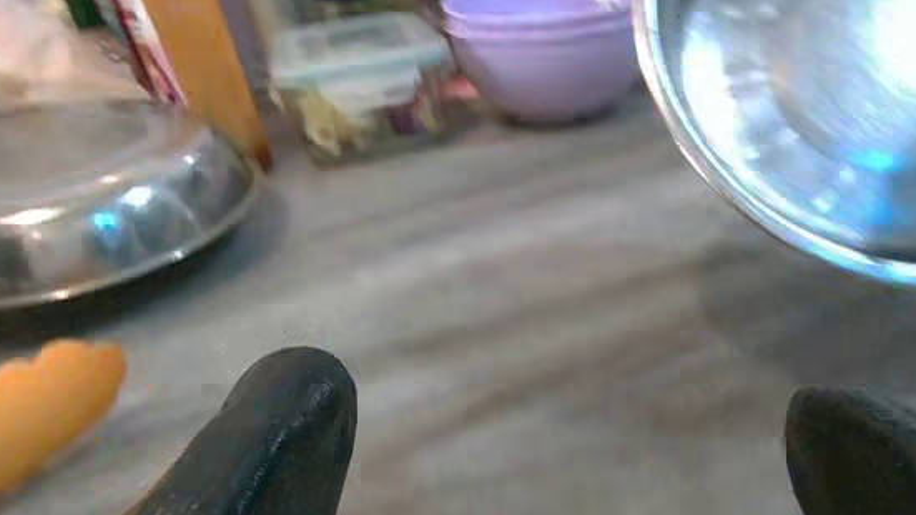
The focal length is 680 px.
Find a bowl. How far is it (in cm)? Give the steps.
Location: (559, 78)
Endpoints: (542, 33), (546, 123)
Apparent size = sqrt((546 - 542)^2 + (123 - 33)^2) = 90 px
Physical size: about 5.5 cm
Depth = focal length * physical size / apparent size = 680 * 5.5 / 90 = 41.6 cm
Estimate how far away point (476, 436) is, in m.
0.210
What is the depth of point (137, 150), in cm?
31.8
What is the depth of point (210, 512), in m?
0.062
